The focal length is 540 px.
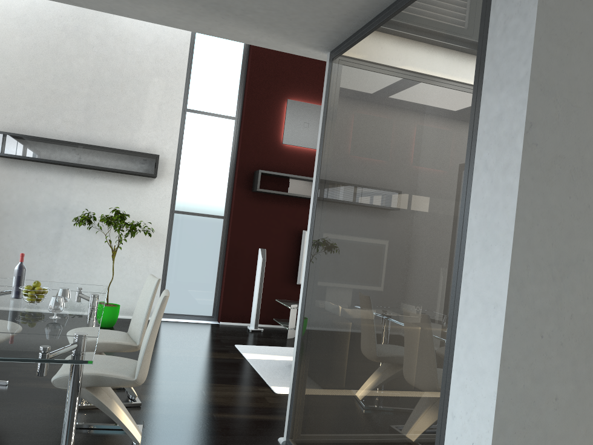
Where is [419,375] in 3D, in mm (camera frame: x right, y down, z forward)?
(505, 625, 2208)

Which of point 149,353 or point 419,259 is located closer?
point 419,259

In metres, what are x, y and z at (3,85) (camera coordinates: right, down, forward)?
(-3.80, -1.77, 6.91)

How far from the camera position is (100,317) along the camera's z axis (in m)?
3.51

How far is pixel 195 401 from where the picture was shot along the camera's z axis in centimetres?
430

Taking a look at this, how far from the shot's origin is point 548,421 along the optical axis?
1826 mm

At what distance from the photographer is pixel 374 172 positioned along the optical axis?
111 inches

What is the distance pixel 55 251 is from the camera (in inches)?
281

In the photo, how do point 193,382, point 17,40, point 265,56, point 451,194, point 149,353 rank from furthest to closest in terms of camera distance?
point 265,56 → point 17,40 → point 193,382 → point 149,353 → point 451,194

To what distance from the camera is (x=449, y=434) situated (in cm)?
197

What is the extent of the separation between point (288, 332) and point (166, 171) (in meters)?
2.82

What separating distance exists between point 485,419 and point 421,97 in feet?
4.57

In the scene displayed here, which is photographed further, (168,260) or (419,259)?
(168,260)

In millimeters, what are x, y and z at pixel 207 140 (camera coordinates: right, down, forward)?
(-1315, -1220, 7941)

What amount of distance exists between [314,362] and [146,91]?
5.40 m

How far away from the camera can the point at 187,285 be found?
7879mm

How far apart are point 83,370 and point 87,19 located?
5743mm

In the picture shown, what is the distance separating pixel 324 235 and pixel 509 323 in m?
1.74

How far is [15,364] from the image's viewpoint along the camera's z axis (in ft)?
15.5

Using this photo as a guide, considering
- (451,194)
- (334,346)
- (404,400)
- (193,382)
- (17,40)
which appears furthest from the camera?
(17,40)

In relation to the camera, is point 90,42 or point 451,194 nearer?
point 451,194

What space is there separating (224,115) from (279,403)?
4.79 metres

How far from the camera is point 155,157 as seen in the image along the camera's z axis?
23.7 ft
